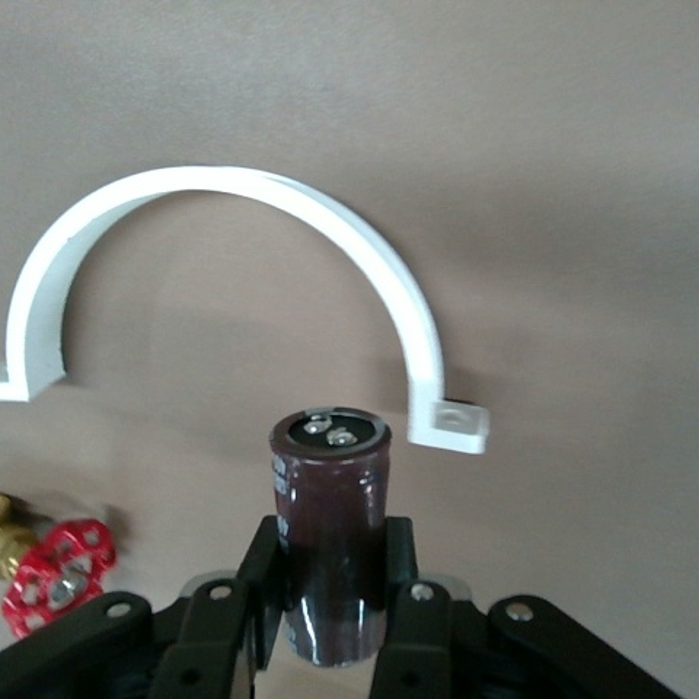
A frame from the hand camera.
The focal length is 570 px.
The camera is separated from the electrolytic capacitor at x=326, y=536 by 13.5 centimetres.
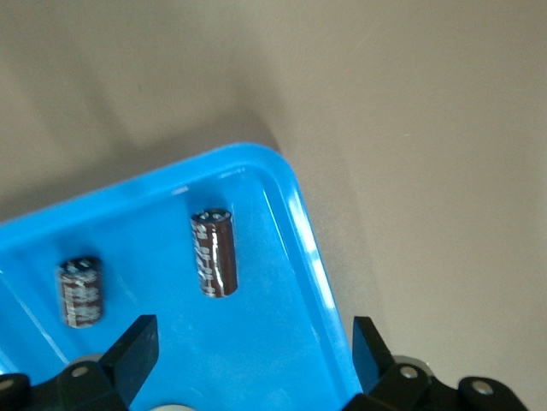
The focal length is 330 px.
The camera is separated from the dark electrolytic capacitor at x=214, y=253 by 23.4 centimetres.
